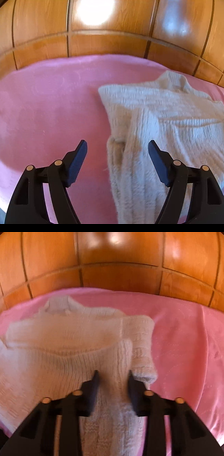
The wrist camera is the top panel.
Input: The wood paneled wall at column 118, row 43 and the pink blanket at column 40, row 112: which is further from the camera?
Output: wood paneled wall
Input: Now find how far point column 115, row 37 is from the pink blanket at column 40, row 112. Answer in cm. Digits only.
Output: 43.9
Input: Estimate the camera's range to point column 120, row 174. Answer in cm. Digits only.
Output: 11.7
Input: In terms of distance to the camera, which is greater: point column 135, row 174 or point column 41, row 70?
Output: point column 41, row 70
